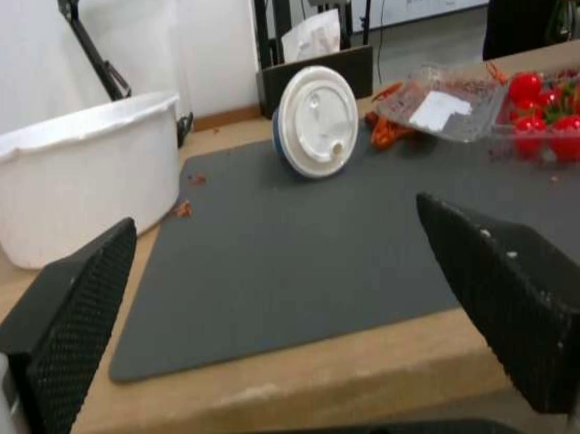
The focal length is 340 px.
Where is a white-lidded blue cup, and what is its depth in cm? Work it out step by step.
Position in the image: (314, 122)
Edge pixels: (279, 105), (356, 139)
Apparent size = √((356 - 279)² + (139 - 105)²) = 84 px
Actual size ≈ 9.0 cm
Distance = focal length × actual size / apparent size = 340 × 9.0 / 84 = 36.4 cm
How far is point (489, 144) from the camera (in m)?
0.325
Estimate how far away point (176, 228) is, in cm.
35.2
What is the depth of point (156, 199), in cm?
35.9
